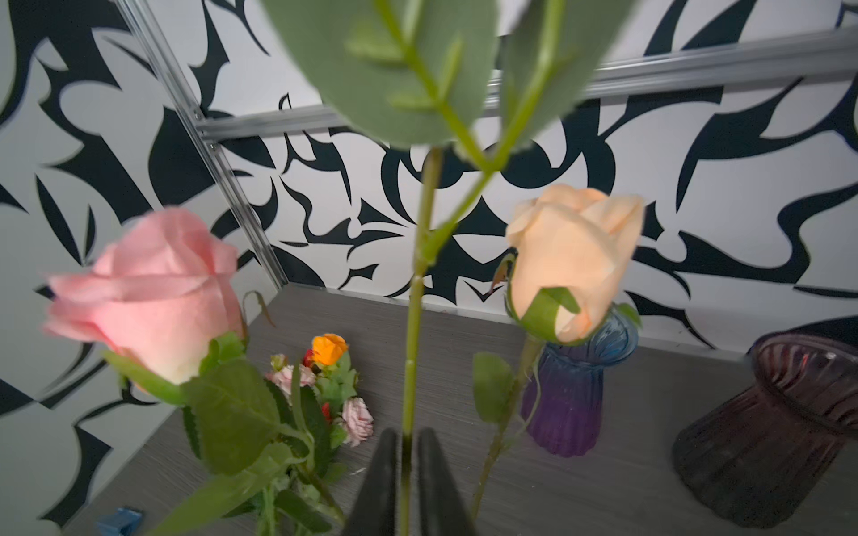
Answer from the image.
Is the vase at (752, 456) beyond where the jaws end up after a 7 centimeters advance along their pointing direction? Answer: yes
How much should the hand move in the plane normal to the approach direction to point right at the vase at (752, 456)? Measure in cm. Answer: 35.1 centimeters to the right, 21.1 centimeters down
